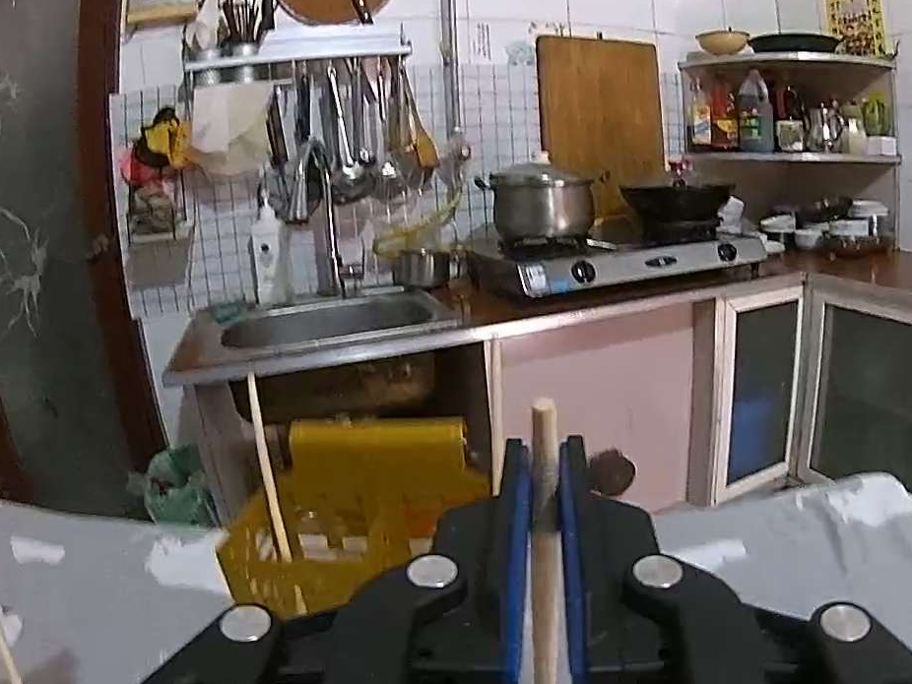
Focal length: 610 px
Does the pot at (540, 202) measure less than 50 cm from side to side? yep
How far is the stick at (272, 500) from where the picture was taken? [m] about 0.316 m
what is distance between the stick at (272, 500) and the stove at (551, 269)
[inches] about 39.1 in
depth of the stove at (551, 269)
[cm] about 127.7 cm
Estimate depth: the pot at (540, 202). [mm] about 1364 mm
